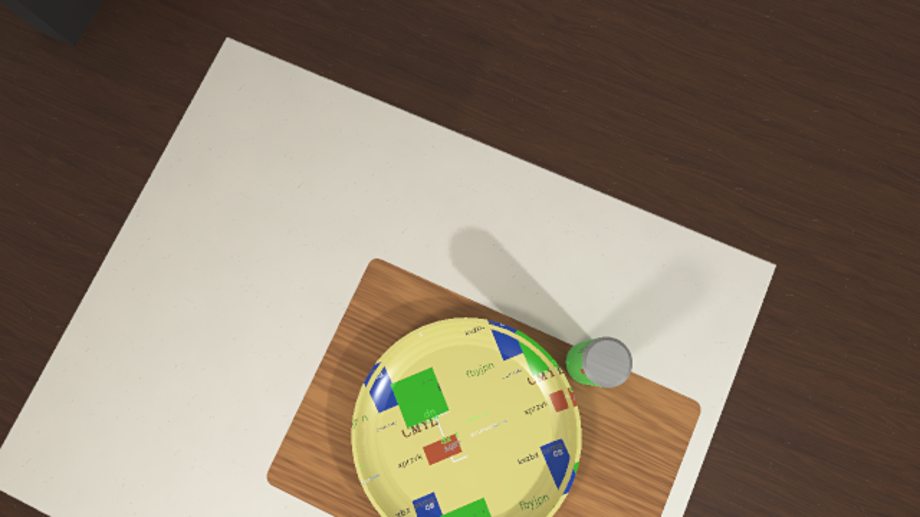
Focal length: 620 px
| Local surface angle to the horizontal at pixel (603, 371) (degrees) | 0 |
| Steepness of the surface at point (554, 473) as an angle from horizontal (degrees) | 31 |
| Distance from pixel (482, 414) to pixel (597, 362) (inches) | 7.4 |
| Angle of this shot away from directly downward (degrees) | 10 |
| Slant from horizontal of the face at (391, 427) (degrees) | 0 |
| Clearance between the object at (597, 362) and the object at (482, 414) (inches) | 0.3 |
